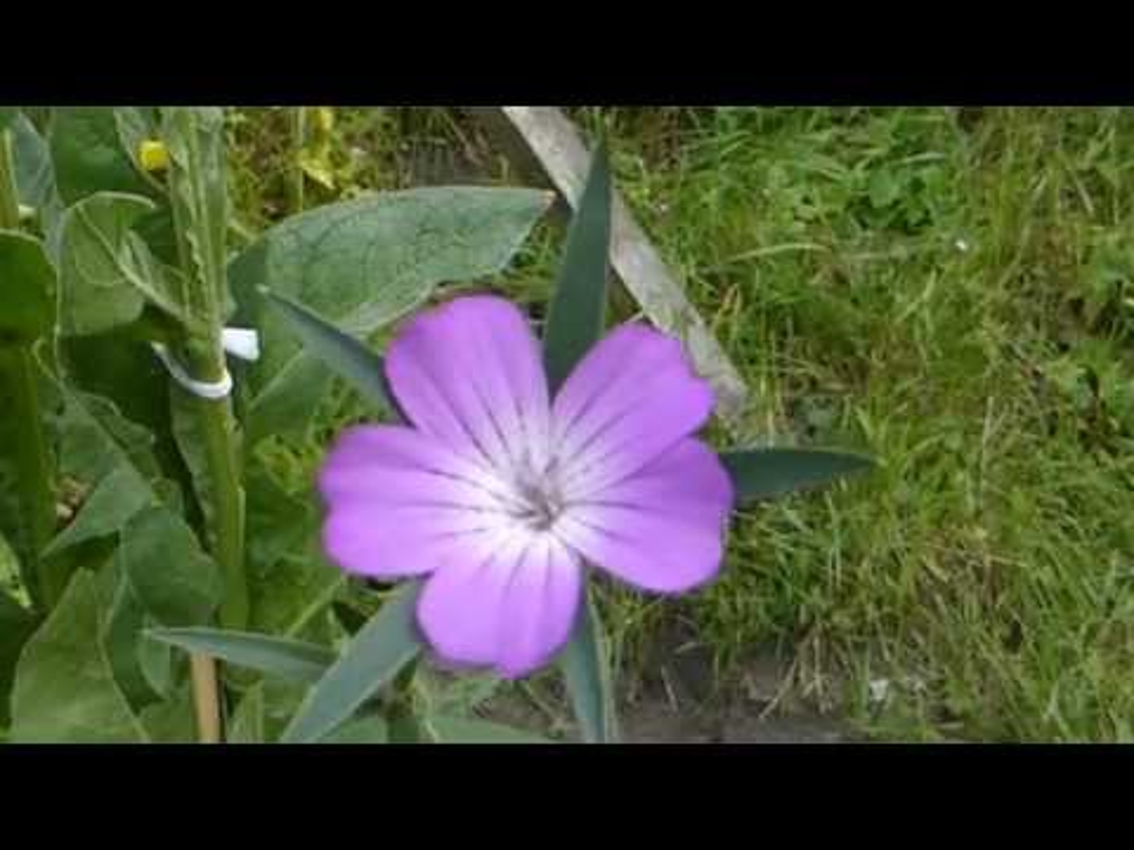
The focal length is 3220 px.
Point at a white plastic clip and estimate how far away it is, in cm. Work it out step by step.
Location: (220, 386)
Endpoints: (173, 378), (258, 343)
Span in the image = sqrt((258 - 173)**2 + (378 - 343)**2) = 92 px
Actual span ~ 1.7 cm
Depth = focal length * actual span / span in the image = 3220 * 1.7 / 92 = 59.5 cm
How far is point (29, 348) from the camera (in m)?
0.614
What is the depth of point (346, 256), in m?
0.644
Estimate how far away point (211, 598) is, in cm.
60.6
